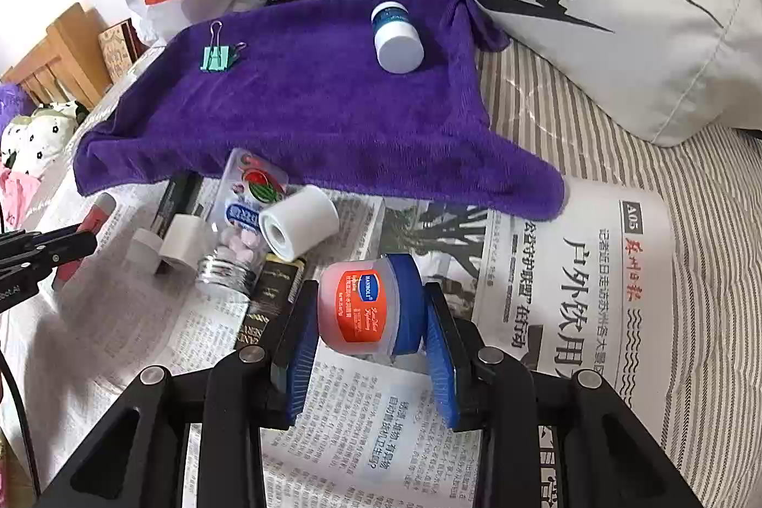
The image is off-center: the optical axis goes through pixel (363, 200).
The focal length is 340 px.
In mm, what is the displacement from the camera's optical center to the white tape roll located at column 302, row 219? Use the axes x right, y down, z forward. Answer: (-33, 7, 160)
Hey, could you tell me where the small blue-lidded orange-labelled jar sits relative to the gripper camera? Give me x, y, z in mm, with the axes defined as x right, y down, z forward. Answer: (0, 30, 102)
